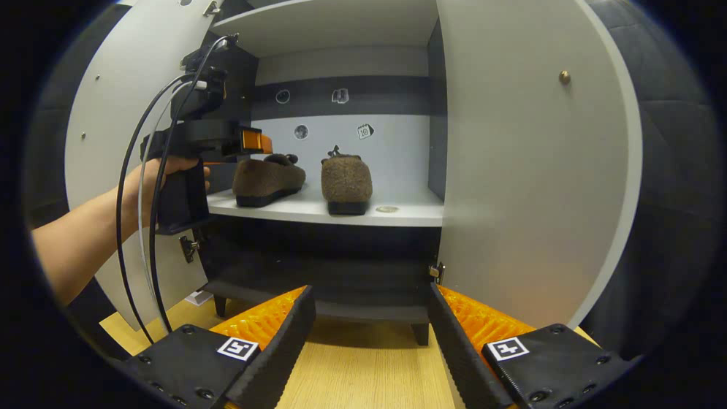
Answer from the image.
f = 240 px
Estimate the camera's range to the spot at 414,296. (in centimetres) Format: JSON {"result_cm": 38.3}
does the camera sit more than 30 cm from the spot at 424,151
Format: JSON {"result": true}
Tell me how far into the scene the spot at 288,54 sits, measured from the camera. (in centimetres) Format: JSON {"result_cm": 51.7}
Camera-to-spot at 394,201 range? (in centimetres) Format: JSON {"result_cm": 40.6}
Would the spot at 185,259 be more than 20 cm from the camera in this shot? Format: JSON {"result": true}
